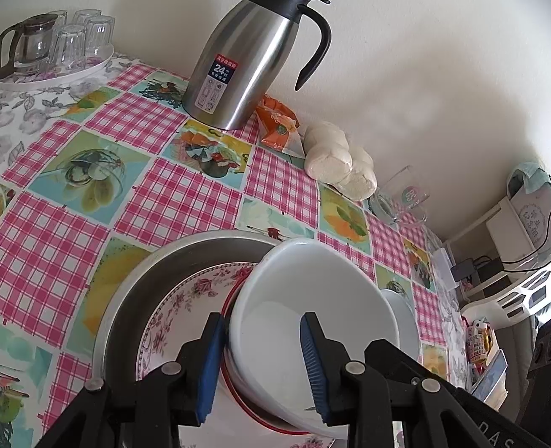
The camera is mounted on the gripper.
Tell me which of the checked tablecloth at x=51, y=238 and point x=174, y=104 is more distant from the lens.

Point x=174, y=104

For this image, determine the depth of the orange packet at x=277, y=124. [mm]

Around 420 mm

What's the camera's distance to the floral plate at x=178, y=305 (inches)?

Around 7 in

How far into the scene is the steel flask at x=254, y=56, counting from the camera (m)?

Around 0.32 m

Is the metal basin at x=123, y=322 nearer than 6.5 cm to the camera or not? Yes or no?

No

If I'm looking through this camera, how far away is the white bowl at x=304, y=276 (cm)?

Around 17 cm

